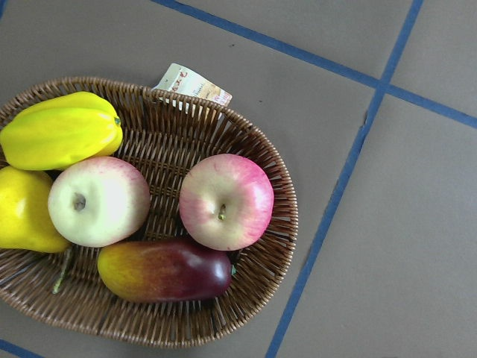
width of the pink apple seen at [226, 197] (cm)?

It's about 7.6 centimetres across.

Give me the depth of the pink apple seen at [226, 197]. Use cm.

It's 27.1 centimetres away.

